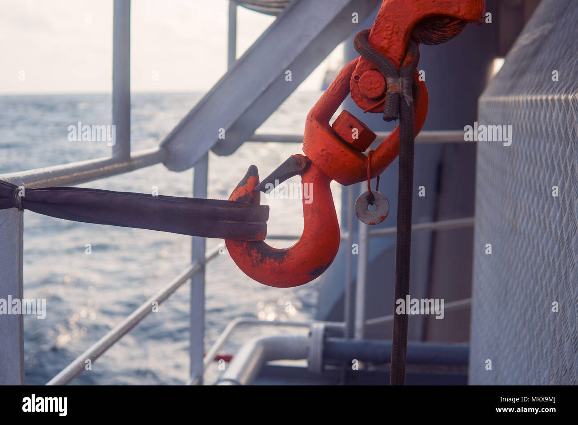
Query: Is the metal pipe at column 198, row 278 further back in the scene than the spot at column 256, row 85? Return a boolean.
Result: True
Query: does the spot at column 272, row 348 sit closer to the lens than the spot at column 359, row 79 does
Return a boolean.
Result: False
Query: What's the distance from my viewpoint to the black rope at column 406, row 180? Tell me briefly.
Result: Somewhere near 1.18 m.
